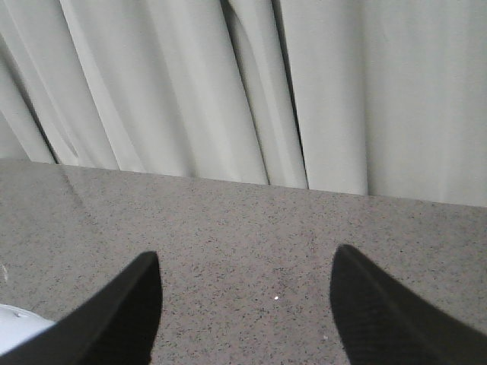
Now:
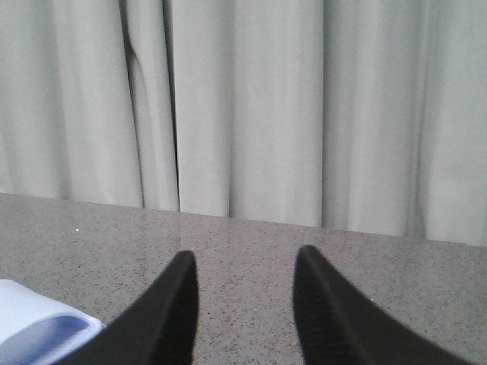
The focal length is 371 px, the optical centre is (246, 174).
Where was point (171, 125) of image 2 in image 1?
[289, 94]
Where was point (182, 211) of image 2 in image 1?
[311, 188]
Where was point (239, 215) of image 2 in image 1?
[381, 191]
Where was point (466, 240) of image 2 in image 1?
out of view
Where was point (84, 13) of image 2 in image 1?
out of view
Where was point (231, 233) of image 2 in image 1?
[376, 223]
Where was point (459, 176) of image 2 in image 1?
out of view
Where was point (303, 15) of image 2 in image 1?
out of view
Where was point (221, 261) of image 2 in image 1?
hidden
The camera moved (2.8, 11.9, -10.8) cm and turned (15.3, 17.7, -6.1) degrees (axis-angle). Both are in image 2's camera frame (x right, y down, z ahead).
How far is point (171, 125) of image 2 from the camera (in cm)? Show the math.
In image 1: (289, 94)
Lens distortion: small
With the camera's turn undone = (289, 94) rotated by (-15.3, -17.7, 6.1) degrees = (176, 193)
Disparity in y = 193 - 125 = 68 px
Pixels from centre = 193 - 174 = 19 px
Depth = (focal length * move down - pixels from centre * move ahead) / disparity = (371 * 11.9 - 19 * (-10.8)) / 68 = (4414.9 - (-205.2)) / 68 = 4620.1 / 68 = 67.9 cm
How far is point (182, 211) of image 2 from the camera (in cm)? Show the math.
In image 1: (311, 188)
Lens distortion: small
With the camera's turn undone = (311, 188) rotated by (-15.3, -17.7, 6.1) degrees = (188, 292)
Disparity in y = 292 - 211 = 81 px
Pixels from centre = 292 - 174 = 118 px
Depth = (focal length * move down - pixels from centre * move ahead) / disparity = (371 * 11.9 - 118 * (-10.8)) / 81 = (4414.9 - (-1274.4)) / 81 = 5689.3 / 81 = 70.2 cm
